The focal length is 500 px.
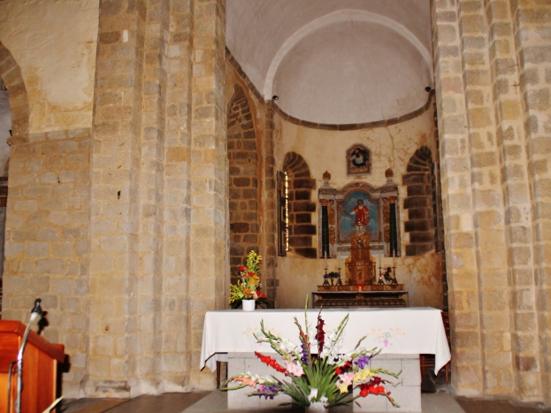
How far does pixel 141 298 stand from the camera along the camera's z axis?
5.84 meters

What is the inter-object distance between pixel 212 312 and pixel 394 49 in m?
7.84

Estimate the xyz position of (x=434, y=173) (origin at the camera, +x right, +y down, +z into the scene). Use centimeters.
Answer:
(326, -67, 1015)

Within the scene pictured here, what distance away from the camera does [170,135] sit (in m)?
6.28

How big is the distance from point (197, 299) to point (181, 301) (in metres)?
0.19

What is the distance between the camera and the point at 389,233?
11459mm

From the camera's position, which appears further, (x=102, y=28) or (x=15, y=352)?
(x=102, y=28)

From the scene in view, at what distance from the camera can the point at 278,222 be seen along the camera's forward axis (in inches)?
413

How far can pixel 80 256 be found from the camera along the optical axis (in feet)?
20.0

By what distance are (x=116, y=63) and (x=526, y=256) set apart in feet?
17.0

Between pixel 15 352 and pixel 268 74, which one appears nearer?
pixel 15 352

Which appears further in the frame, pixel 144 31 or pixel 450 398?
pixel 144 31

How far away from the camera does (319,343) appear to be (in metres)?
3.23

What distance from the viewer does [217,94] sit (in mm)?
6400

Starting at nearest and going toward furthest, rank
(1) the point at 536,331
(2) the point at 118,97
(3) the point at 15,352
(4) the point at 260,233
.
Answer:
(3) the point at 15,352
(1) the point at 536,331
(2) the point at 118,97
(4) the point at 260,233

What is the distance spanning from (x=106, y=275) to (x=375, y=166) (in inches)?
302

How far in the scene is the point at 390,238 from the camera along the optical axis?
1141cm

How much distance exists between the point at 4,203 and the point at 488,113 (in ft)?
30.2

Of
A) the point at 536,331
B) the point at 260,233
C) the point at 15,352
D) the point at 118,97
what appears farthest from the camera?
the point at 260,233

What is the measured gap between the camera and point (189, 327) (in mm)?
5946

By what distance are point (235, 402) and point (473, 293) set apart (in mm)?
2788

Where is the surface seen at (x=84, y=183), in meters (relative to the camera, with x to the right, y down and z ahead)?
(-2.35, -0.28, 6.23)

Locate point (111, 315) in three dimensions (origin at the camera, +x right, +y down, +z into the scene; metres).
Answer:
(-1.83, 1.22, 5.66)
